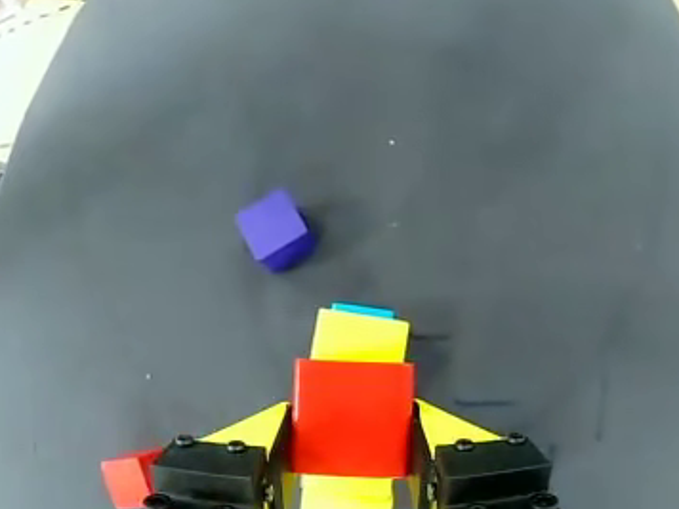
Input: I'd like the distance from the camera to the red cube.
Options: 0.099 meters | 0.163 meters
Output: 0.099 meters
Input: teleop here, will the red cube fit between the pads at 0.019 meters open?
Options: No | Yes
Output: No
